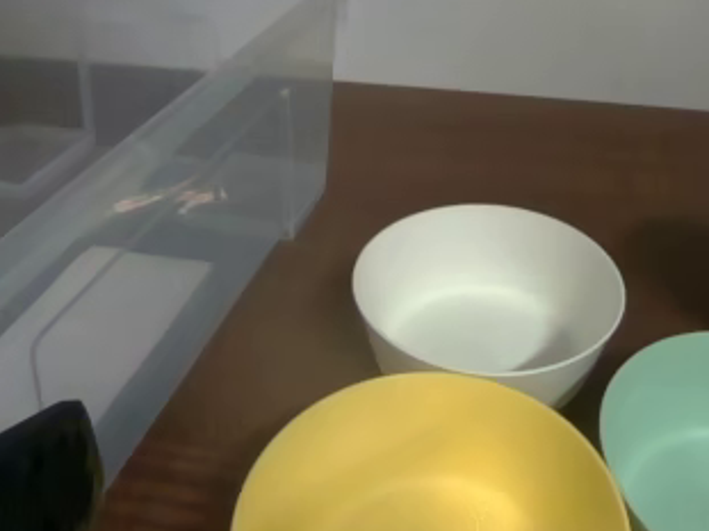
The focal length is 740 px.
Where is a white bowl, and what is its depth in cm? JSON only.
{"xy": [489, 288], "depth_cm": 38.0}
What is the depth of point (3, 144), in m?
0.476
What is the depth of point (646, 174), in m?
0.515
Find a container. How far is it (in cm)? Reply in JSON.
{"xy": [33, 105], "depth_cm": 48.1}
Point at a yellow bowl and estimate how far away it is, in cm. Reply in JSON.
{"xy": [427, 482], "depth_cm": 27.9}
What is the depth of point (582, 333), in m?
0.341
